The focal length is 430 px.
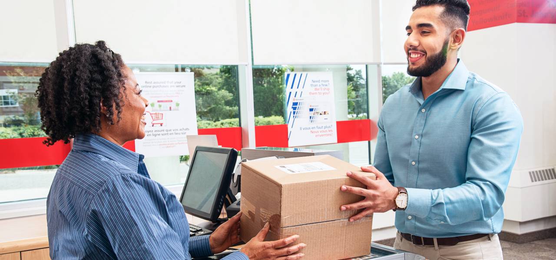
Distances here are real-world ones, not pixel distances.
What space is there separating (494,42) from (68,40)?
3.98m

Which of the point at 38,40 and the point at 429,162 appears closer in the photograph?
the point at 429,162

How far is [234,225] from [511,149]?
1.00m

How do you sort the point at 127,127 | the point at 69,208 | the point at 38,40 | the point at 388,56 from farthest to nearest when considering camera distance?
1. the point at 388,56
2. the point at 38,40
3. the point at 127,127
4. the point at 69,208

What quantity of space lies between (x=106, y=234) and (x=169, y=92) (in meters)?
3.04

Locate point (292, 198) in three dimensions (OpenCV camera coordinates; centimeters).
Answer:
(4, 18, 113)

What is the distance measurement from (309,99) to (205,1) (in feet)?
4.85

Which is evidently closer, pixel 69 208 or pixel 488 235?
pixel 69 208

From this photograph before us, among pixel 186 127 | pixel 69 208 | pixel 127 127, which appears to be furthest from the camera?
pixel 186 127

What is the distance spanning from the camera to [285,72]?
444cm

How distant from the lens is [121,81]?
1219 mm

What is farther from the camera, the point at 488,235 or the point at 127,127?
the point at 488,235

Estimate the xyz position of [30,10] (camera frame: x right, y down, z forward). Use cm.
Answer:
(-193, -93, 333)

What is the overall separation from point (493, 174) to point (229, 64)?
3.02 m

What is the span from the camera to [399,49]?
15.9 ft

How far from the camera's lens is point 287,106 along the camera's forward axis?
4.46 metres

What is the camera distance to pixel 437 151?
1.58m

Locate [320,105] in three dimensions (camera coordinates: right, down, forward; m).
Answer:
(0.46, -0.27, 4.64)

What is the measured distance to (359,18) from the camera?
15.2ft

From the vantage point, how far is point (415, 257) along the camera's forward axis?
4.68ft

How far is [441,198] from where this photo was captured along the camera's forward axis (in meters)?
1.38

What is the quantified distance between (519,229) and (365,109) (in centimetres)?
197

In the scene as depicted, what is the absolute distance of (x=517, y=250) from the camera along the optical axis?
4.02m
